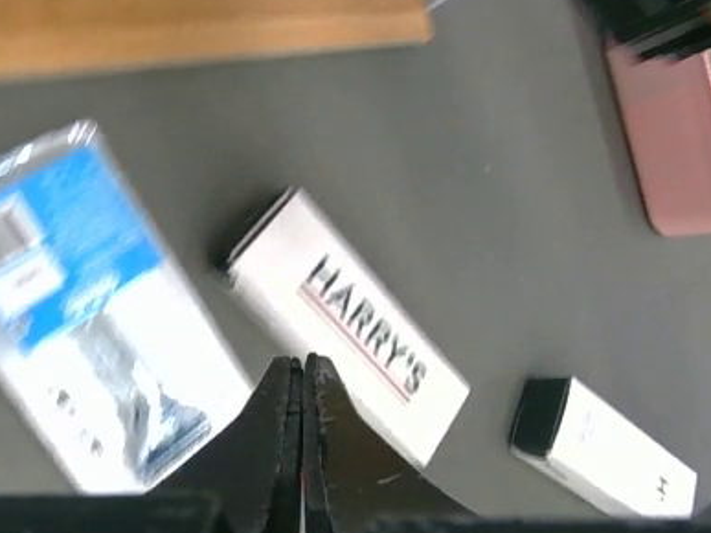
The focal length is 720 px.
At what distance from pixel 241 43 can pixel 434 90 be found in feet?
0.503

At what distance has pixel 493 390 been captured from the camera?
499 millimetres

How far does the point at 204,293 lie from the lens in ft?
1.258

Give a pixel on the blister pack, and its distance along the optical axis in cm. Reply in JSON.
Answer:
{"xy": [59, 307], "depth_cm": 32.0}

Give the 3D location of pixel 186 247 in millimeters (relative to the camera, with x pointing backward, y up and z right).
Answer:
(-380, 10, -91)

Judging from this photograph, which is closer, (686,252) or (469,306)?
(469,306)

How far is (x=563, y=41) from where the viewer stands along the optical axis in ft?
1.921

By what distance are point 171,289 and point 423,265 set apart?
0.176 meters

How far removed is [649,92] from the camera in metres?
0.586

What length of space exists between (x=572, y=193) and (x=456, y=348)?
0.172 m

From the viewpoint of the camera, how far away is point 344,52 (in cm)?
45.7

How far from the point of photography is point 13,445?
31.9 cm

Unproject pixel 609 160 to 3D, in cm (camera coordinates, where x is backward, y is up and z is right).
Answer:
(-60.2, 8.6, 20.5)

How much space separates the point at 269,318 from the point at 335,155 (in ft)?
0.392

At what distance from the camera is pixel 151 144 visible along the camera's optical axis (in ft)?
1.232

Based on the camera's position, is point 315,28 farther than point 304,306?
Yes

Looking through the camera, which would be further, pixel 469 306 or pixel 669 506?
pixel 669 506

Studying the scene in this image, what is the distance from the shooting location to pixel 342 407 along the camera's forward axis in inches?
4.43
